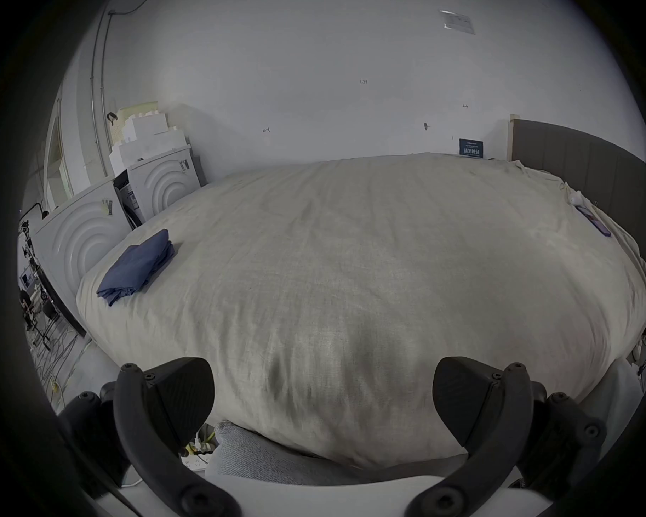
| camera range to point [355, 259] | 26.0 cm |
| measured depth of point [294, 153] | 116.2 cm |
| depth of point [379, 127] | 97.4 cm |
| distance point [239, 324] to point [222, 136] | 148.0 cm |
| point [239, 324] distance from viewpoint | 19.9 cm |
